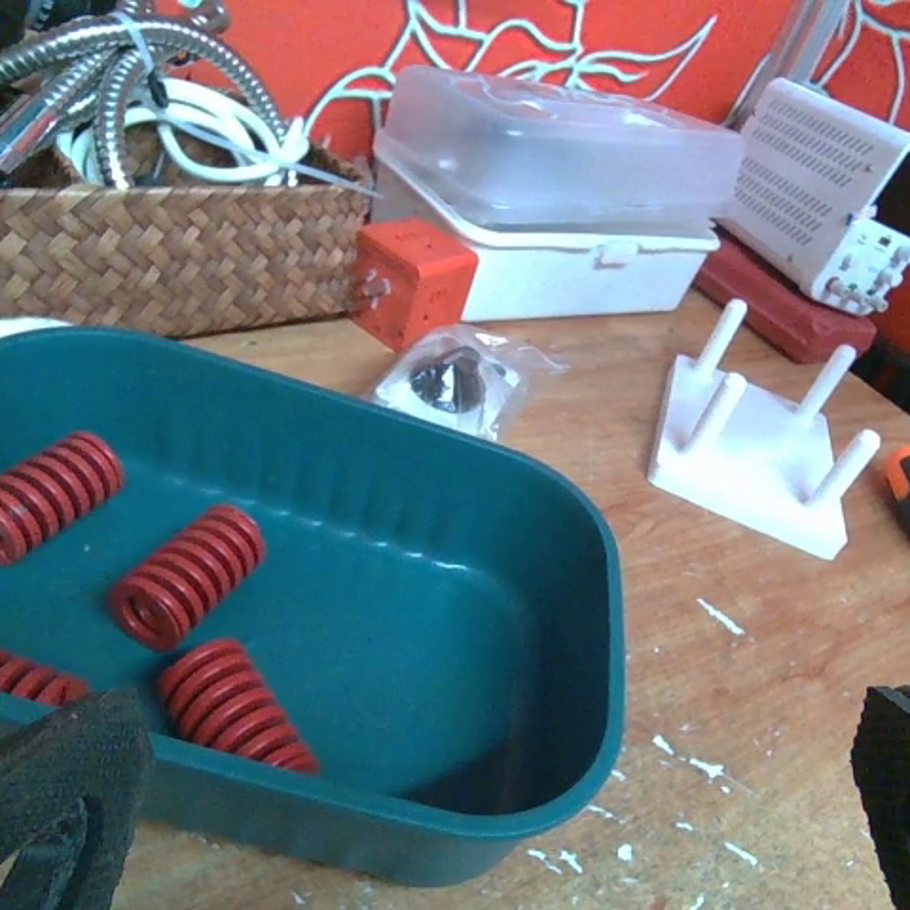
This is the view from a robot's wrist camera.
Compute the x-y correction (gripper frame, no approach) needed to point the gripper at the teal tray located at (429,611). You'd move 0.030 m to the left and 0.118 m down.
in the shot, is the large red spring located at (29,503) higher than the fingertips Yes.
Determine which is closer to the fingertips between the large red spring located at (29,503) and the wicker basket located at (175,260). closer: the large red spring
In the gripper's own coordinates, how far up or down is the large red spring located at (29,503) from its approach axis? It's 0.054 m down.
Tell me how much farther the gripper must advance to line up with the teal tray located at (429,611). I'd say 0.181 m.
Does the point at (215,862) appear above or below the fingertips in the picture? The point at (215,862) appears below the fingertips in the picture.
